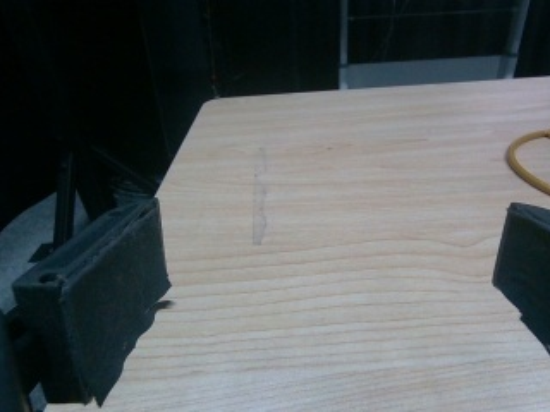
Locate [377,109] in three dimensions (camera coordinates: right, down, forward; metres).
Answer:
(0.121, -0.115, 0.436)

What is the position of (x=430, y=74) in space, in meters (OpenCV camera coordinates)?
(0.725, -0.613, 1.695)

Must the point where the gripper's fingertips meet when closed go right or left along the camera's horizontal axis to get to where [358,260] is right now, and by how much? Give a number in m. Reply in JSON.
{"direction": "right", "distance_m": 0.032}

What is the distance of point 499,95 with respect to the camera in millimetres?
445

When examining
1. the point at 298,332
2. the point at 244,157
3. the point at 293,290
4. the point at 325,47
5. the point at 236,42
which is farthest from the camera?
the point at 236,42

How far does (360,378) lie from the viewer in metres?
0.148

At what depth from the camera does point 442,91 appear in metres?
0.477

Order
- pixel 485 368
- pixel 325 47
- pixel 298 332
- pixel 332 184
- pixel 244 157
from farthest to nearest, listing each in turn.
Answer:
pixel 325 47 > pixel 244 157 > pixel 332 184 > pixel 298 332 > pixel 485 368

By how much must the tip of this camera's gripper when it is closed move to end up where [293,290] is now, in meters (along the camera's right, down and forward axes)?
(-0.006, 0.037, 0.082)

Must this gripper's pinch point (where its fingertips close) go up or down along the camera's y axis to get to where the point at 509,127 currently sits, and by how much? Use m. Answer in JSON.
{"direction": "up", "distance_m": 0.085}

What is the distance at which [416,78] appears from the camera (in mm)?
1709

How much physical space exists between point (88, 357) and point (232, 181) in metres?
0.249

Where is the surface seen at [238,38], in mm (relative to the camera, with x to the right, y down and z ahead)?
(-180, -826, 1849)

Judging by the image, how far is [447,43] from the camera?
1.870 m

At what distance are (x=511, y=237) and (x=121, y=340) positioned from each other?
9.0cm

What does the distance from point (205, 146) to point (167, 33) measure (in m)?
1.092

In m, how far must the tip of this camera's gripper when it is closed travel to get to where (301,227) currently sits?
0.131

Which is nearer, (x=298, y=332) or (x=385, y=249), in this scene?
(x=298, y=332)

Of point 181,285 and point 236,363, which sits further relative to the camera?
point 181,285

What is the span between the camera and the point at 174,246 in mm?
240

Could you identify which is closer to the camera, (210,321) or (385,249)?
(210,321)

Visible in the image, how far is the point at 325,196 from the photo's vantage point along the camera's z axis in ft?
0.899

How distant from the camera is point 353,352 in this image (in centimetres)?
15.8

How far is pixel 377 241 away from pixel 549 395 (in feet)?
0.363

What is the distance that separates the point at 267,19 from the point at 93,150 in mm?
928

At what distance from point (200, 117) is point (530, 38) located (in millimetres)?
2276

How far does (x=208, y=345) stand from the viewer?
170mm
